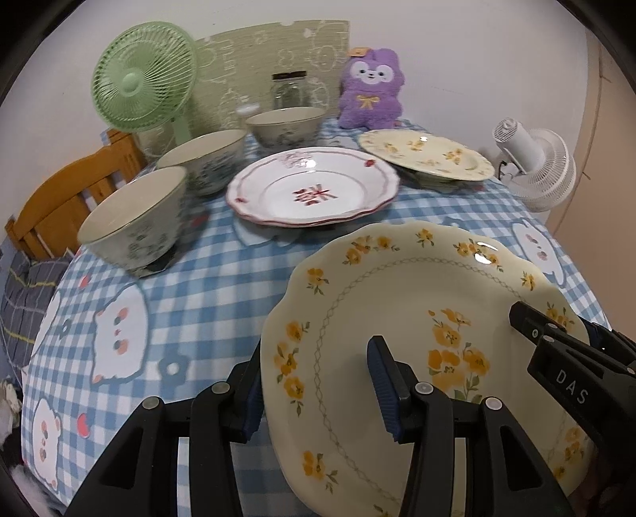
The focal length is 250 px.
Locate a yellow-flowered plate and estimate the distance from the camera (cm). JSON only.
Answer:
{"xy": [425, 159], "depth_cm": 32.8}

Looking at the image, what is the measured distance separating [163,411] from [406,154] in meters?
0.408

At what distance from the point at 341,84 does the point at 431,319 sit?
57.2 cm

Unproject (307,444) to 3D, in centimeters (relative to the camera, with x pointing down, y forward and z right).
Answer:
(6.2, 7.6, -0.5)

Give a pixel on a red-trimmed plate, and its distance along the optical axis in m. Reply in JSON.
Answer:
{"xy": [312, 195], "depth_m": 0.255}

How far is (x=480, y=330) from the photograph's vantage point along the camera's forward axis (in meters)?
0.135

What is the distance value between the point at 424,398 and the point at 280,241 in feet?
0.583

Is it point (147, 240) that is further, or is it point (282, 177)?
point (282, 177)

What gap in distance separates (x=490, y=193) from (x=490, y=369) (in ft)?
0.882

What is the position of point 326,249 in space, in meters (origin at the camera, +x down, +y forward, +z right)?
(-0.017, 0.143, 0.003)

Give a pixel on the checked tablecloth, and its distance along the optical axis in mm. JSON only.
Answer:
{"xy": [207, 302], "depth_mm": 175}

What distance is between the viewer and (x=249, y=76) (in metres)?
0.398

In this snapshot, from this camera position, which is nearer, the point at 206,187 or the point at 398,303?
the point at 398,303

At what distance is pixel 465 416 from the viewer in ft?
0.209

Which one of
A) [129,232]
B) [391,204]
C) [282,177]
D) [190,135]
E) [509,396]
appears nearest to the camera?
[509,396]

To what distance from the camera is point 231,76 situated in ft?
1.274

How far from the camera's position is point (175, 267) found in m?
0.203

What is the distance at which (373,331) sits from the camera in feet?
0.439

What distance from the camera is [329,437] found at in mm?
87

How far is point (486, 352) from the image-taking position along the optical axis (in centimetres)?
12.4
